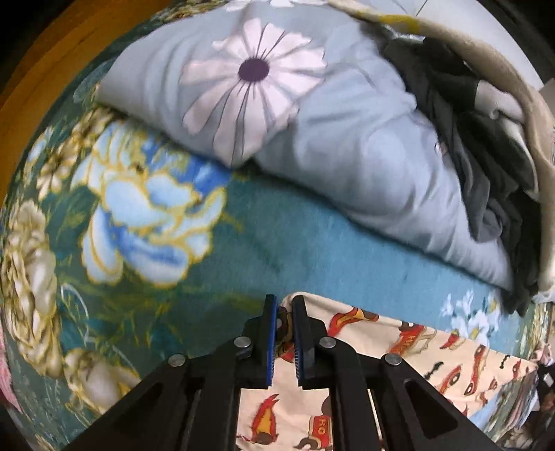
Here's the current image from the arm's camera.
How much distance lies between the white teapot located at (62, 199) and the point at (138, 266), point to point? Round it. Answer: white teapot not visible
Give the depth of the big white daisy relative to the camera. Round it. Answer: 5 inches
depth from camera for the teal floral blanket located at (173, 243)
Round it. Answer: 7 inches
